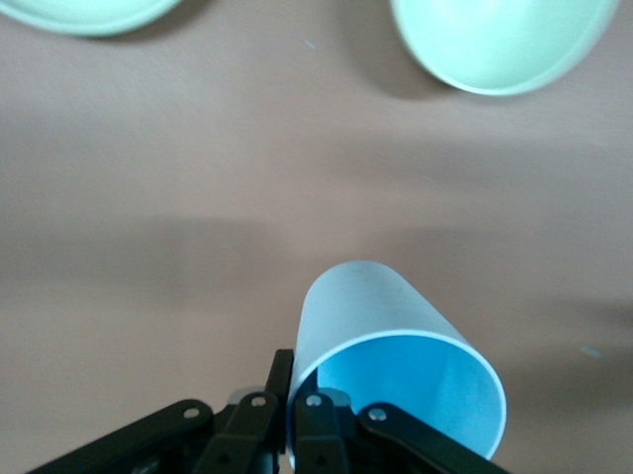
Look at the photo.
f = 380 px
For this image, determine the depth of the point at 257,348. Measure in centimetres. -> 34.6 centimetres
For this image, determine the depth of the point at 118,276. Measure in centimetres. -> 31.6 centimetres
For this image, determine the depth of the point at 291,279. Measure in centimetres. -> 32.8 centimetres
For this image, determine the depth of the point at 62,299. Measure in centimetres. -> 31.9 centimetres
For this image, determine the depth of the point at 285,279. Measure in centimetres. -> 32.8 centimetres
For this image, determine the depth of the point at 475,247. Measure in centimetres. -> 33.1 centimetres
